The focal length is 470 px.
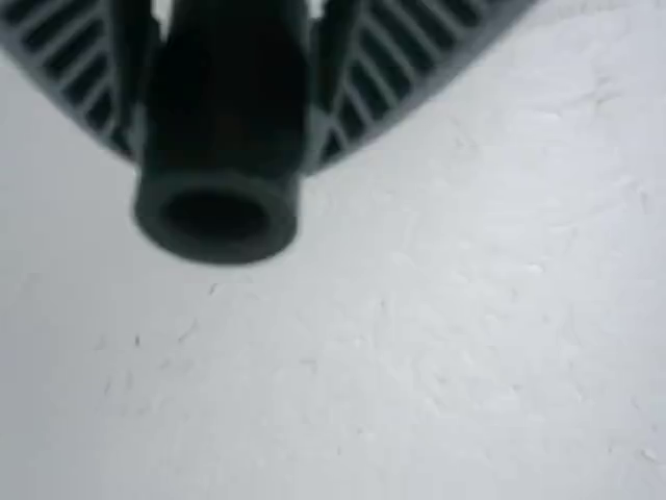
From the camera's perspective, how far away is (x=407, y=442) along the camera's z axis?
0.807 feet

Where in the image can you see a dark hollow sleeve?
(220,134)
